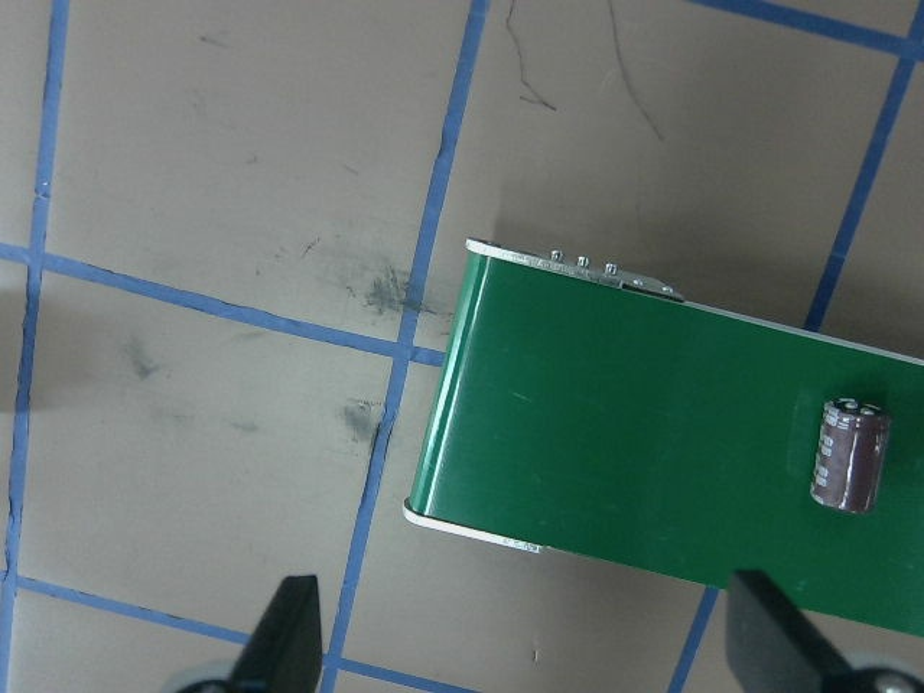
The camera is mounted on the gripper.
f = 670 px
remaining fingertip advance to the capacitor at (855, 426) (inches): 6.8
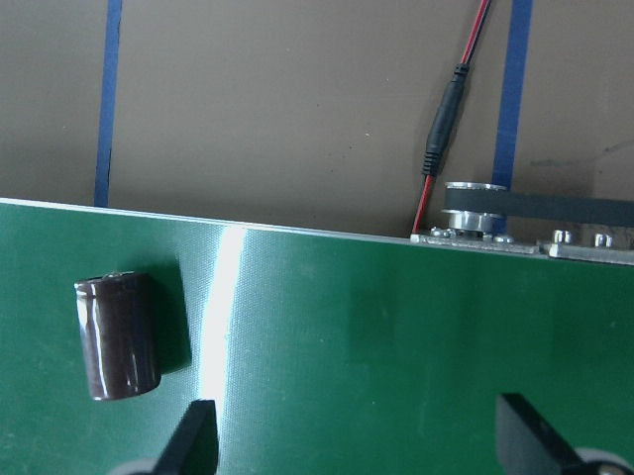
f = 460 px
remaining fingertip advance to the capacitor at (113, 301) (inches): 1.9
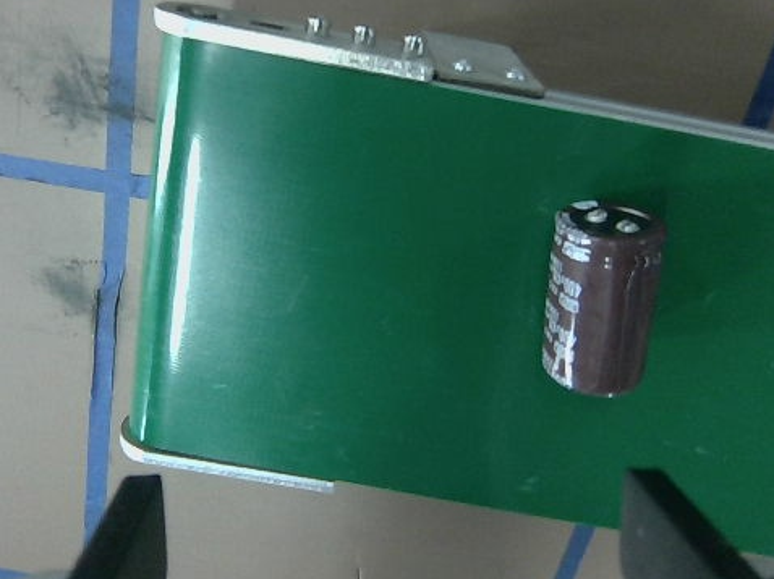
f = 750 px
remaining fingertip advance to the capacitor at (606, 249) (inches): 2.1
